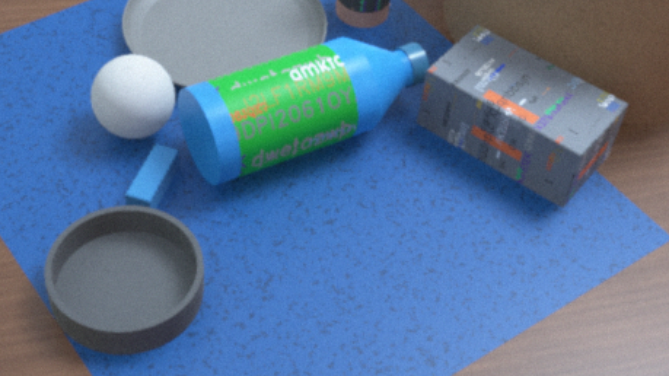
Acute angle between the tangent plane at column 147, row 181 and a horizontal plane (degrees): 0 degrees
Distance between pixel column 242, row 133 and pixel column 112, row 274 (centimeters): 12.3cm
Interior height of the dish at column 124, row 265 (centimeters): 2.2cm
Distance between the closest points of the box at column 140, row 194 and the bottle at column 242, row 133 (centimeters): 1.0cm
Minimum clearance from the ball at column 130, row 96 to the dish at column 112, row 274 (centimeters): 6.7cm
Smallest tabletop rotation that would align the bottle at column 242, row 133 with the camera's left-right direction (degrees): 29 degrees
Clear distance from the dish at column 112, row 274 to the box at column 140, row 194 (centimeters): 1.2cm
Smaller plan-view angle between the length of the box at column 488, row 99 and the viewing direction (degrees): 57 degrees
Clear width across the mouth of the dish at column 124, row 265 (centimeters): 8.9cm
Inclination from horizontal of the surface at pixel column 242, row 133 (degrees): 53 degrees
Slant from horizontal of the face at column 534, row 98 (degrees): 0 degrees
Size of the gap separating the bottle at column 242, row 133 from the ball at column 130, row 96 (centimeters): 0.5cm
